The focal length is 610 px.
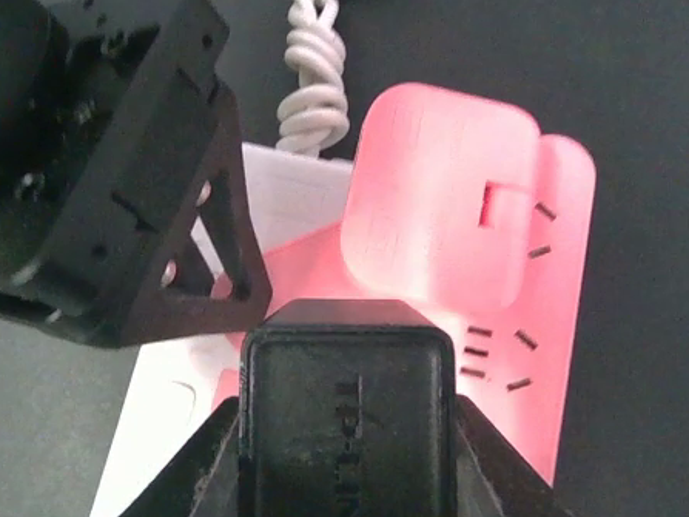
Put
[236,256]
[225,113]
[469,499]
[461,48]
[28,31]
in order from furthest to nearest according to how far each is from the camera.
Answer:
1. [461,48]
2. [236,256]
3. [225,113]
4. [28,31]
5. [469,499]

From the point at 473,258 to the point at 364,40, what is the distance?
0.14 meters

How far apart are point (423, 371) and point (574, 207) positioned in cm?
13.8

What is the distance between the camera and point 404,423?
7.9 centimetres

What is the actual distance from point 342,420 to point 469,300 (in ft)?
0.34

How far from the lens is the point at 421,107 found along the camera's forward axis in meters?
0.18

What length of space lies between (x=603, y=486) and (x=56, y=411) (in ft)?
0.72

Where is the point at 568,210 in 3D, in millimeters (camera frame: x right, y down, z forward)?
(72, -16, 196)

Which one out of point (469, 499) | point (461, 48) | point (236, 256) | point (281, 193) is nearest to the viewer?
point (469, 499)

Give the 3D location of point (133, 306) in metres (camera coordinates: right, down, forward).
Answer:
(-0.039, 0.009, 0.112)

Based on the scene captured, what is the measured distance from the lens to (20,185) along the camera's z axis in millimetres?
103

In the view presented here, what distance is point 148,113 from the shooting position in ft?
0.34

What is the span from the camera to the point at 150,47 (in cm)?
10.6

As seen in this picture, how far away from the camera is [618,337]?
24.8cm

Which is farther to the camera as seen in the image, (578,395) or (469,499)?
(578,395)

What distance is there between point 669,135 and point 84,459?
0.28 meters

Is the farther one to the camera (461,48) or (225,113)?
(461,48)

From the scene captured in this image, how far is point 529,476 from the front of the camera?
0.07 metres

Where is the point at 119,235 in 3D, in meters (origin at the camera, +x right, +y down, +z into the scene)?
(-0.039, -0.004, 0.103)

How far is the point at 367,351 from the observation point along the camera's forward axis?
0.258ft

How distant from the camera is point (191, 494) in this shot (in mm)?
68

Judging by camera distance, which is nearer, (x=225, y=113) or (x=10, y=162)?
(x=10, y=162)
